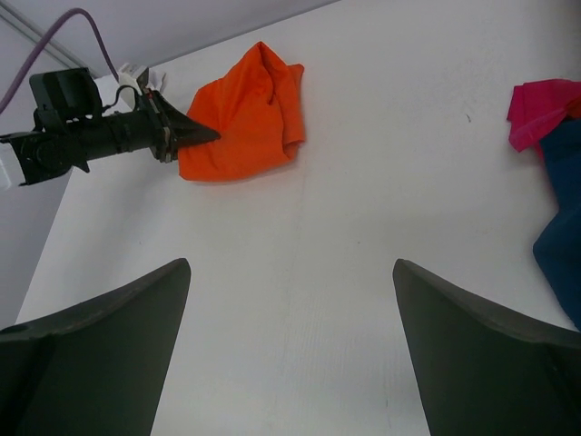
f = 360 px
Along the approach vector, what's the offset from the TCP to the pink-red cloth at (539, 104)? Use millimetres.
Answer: 257
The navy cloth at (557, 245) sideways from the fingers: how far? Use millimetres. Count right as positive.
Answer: +237
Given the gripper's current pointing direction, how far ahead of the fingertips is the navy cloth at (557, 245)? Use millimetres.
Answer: 101
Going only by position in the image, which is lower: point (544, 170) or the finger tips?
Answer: the finger tips
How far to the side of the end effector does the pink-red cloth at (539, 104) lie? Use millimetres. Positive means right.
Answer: +268
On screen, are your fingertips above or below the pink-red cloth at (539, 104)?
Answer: below
